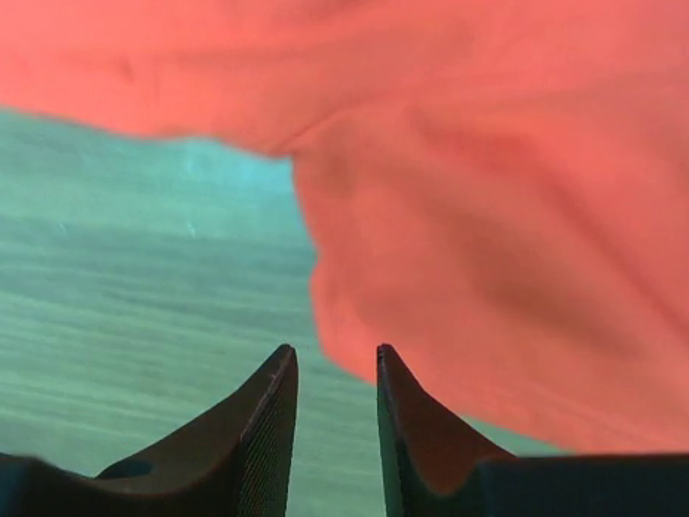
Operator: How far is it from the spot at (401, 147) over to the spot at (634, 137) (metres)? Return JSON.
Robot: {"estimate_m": 0.065}
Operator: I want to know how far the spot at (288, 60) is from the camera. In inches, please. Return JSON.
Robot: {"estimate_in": 7.0}
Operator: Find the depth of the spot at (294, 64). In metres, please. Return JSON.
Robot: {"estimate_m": 0.177}
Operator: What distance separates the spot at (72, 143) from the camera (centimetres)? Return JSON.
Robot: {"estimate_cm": 21.2}
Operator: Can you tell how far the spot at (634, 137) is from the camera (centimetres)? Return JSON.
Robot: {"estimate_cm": 15.7}
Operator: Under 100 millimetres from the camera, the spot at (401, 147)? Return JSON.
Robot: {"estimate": false}
